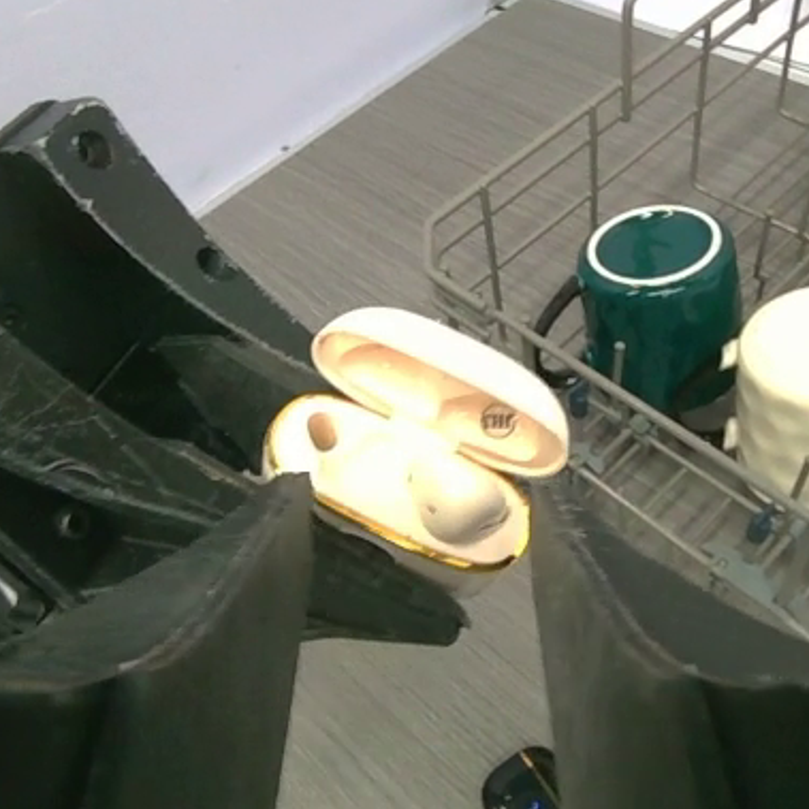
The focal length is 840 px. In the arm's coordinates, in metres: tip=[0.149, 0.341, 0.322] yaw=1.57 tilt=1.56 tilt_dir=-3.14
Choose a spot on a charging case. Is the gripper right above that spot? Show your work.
Charging case: at (421, 387)
Going straight down, the gripper lands at: (416, 503)
Error right in the image ≈ 0.002 m
Error up in the image ≈ 0.021 m
Image right, in the arm's axes = (cos(yaw), sin(yaw)) = (cos(1.57), sin(1.57)) = (0.001, 1.000)
Image up, in the arm's axes = (-sin(yaw), cos(yaw)) = (-1.000, 0.001)
Move = error right × image right + error up × image up = 0.002 × (0.001, 1.000) + 0.021 × (-1.000, 0.001) = (-0.021, 0.002) m
New position = tip + move = (0.149, 0.341) + (-0.021, 0.002) = (0.128, 0.343) m
Distance to move = √((-0.021)² + 0.002²) = 0.021 m
Lined up (within 0.02 m)? 0.021 ≥ 0.02, so no
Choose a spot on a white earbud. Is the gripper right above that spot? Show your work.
White earbud: at (459, 500)
Going straight down, the gripper lands at: (416, 503)
Error right in the image ≈ 0.008 m
Error up in the image ≈ 0.000 m
Image right, in the arm's axes = (cos(yaw), sin(yaw)) = (cos(1.57), sin(1.57)) = (0.001, 1.000)
Image up, in the arm's axes = (-sin(yaw), cos(yaw)) = (-1.000, 0.001)
Move = error right × image right + error up × image up = 0.008 × (0.001, 1.000) + 0.000 × (-1.000, 0.001) = (0.000, 0.008) m
New position = tip + move = (0.149, 0.341) + (0.000, 0.008) = (0.149, 0.349) m
Distance to move = √(0.000² + 0.008²) = 0.008 m
Lined up (within 0.02 m)? 0.008 < 0.02, so yes
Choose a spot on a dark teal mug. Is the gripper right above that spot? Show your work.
Dark teal mug: at (654, 284)
Going straight down, the gripper lands at: (416, 503)
Error right in the image ≈ 0.085 m
Error up in the image ≈ 0.226 m
Image right, in the arm's axes = (cos(yaw), sin(yaw)) = (cos(1.57), sin(1.57)) = (0.001, 1.000)
Image up, in the arm's axes = (-sin(yaw), cos(yaw)) = (-1.000, 0.001)
Move = error right × image right + error up × image up = 0.085 × (0.001, 1.000) + 0.226 × (-1.000, 0.001) = (-0.226, 0.085) m
New position = tip + move = (0.149, 0.341) + (-0.226, 0.085) = (-0.077, 0.426) m
Distance to move = √((-0.226)² + 0.085²) = 0.241 m
Lined up (within 0.02 m)? 0.241 ≥ 0.02, so no
